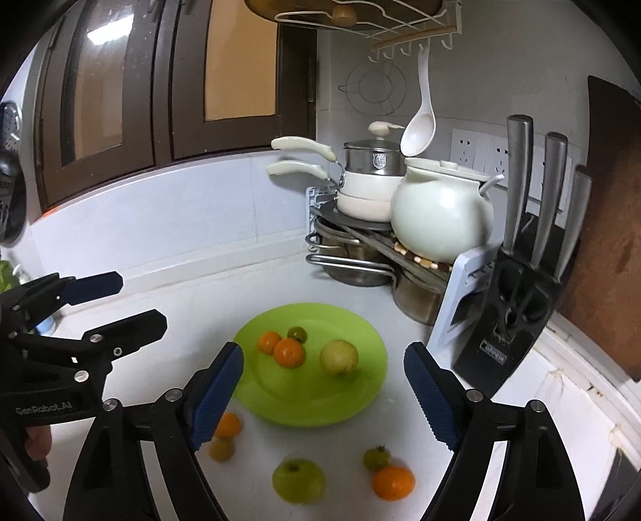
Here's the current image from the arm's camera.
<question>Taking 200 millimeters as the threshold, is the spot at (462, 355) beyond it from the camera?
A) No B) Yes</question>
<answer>B</answer>
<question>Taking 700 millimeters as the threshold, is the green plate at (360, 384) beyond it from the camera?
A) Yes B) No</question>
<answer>B</answer>
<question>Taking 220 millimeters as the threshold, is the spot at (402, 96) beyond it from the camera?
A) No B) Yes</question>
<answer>B</answer>
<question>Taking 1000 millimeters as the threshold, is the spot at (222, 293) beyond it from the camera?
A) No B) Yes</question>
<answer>A</answer>
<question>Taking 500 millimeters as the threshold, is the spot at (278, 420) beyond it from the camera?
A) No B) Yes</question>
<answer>A</answer>
